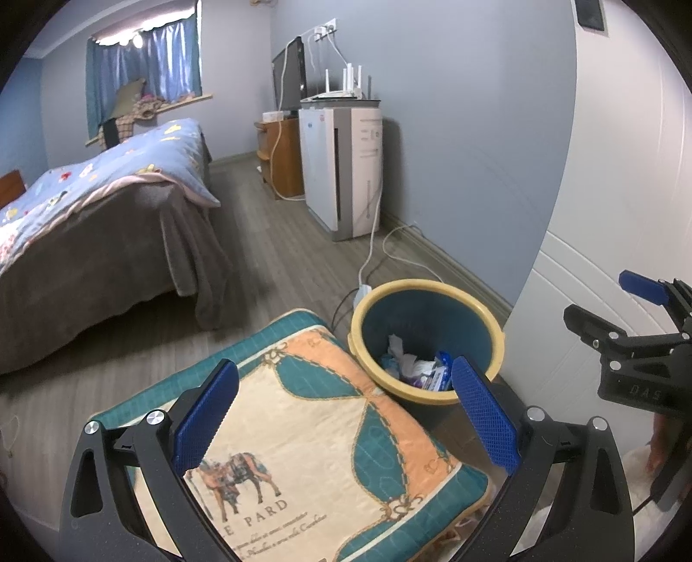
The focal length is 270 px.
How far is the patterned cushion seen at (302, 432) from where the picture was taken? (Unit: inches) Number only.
12.4
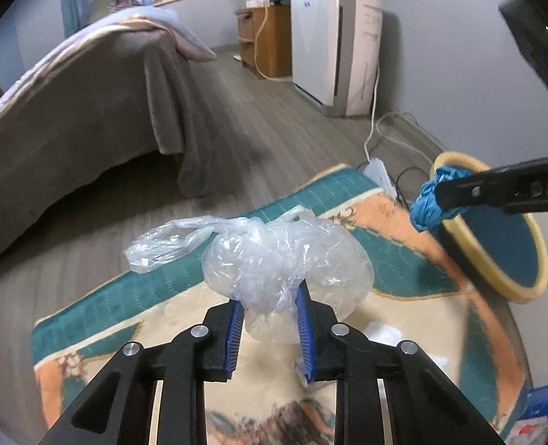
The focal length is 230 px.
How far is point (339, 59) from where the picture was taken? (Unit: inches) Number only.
26.4
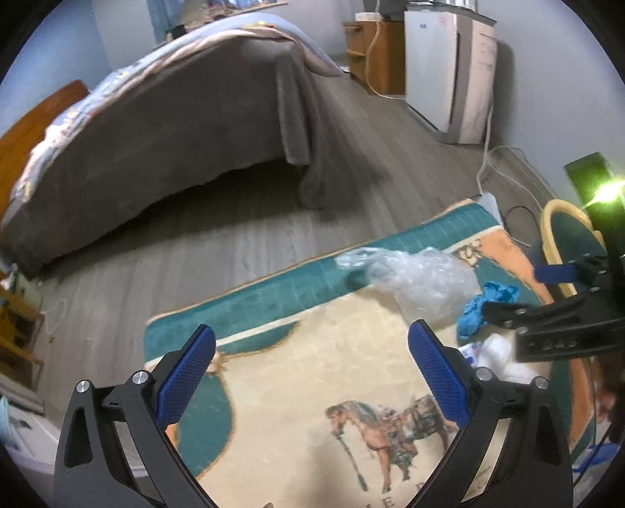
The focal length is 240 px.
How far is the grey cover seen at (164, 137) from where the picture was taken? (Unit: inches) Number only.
18.6
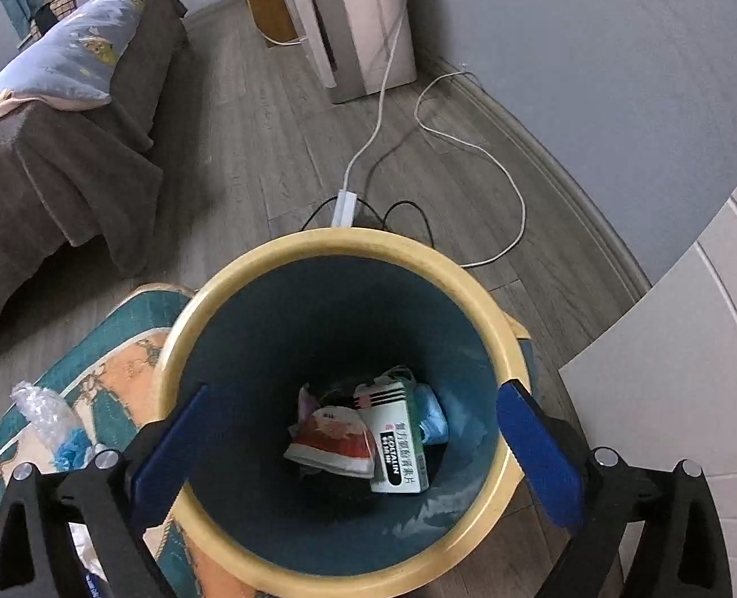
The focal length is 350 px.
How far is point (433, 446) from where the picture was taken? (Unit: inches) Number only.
15.1
